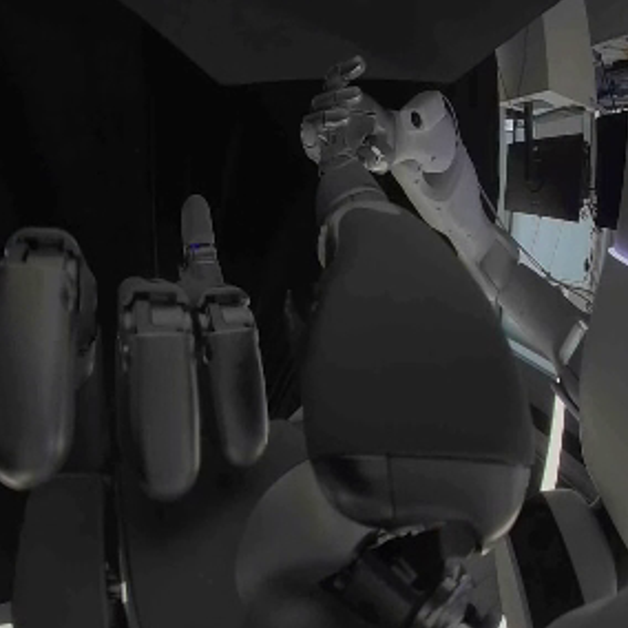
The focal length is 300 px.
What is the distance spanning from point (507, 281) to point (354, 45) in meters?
0.478

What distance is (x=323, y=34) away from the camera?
1.357ft

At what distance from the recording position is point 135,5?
0.257m

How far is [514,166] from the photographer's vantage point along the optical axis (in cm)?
145.5

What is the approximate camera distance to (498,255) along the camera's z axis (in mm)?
552

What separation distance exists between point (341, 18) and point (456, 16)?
17.8cm

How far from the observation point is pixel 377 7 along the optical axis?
327 millimetres

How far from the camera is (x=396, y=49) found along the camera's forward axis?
18.09 inches

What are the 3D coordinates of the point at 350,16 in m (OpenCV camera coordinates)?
(0.069, -0.352, 0.354)

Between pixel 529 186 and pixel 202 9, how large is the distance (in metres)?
1.748

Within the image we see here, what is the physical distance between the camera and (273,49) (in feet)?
1.535

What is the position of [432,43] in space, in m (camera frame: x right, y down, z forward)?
(0.229, -0.372, 0.420)

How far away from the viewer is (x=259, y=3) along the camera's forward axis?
1.020 ft

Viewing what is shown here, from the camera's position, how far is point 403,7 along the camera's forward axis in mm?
321

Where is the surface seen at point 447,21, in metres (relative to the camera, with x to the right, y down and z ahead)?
(0.221, -0.340, 0.339)
